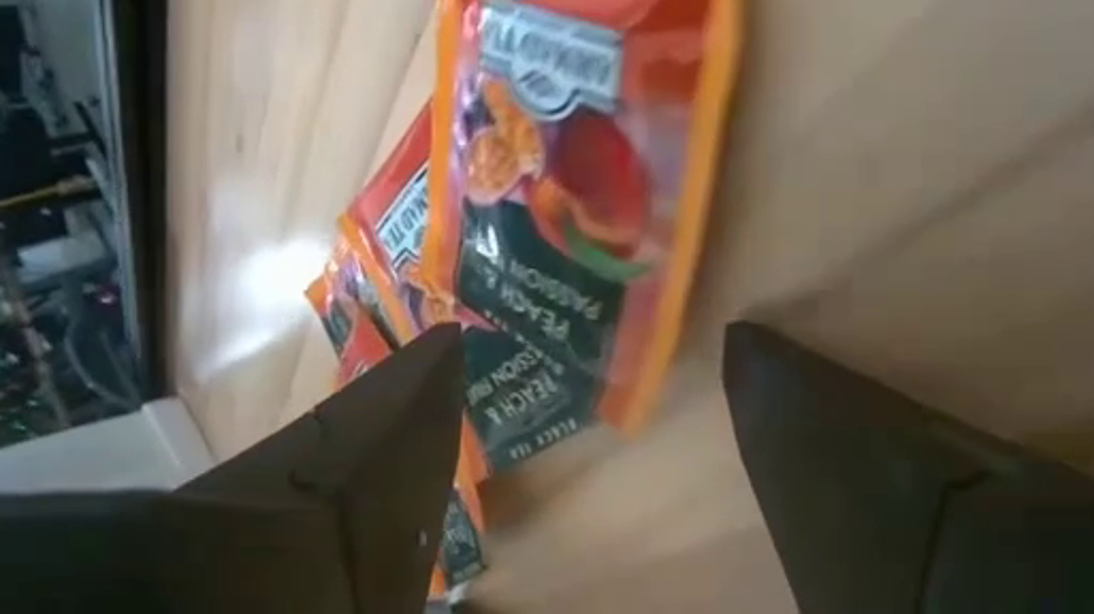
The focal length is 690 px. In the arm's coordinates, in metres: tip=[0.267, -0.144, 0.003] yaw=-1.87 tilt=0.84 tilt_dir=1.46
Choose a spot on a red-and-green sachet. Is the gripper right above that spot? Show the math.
Red-and-green sachet: at (578, 178)
Where the gripper would land: (641, 331)
Gap right in the picture: about -0.015 m
Gap up in the picture: about 0.022 m
Picture right, in the arm's axes = (cos(yaw), sin(yaw)) = (cos(-1.87), sin(-1.87)) = (-0.295, -0.956)
Picture up, in the arm's axes = (-sin(yaw), cos(yaw)) = (0.956, -0.295)
Move = gap right * picture right + gap up * picture up = -0.015 * (-0.295, -0.956) + 0.022 * (0.956, -0.295) = (0.025, 0.008) m
New position = tip + move = (0.267, -0.144) + (0.025, 0.008) = (0.292, -0.136) m
Distance to move = sqrt(0.025^2 + 0.008^2) = 0.026 m
Lined up (within 0.02 m)? 0.026 >= 0.02, so no
